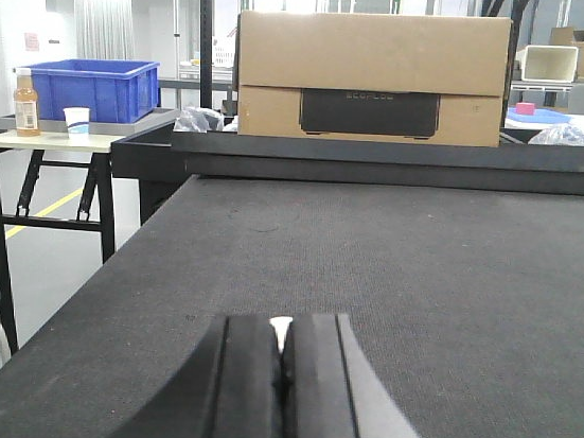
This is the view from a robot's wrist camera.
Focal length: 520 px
The point at (478, 339) is at a depth of 43.5 centimetres.
Out of the point at (361, 143) and the point at (528, 396), closest to the camera is the point at (528, 396).
Seen from the camera, of the point at (547, 300) and the point at (31, 399) the further one is the point at (547, 300).
The estimated depth of the point at (21, 378) from the camera is 37.4 centimetres.
Measured from the camera, the point at (149, 353) is 39.2 centimetres away.
Going straight from the point at (478, 339) to the point at (547, 300) covers 11.8 centimetres.
Measured point to point, the point at (361, 143) and the point at (21, 378) are 62.9 centimetres apart.
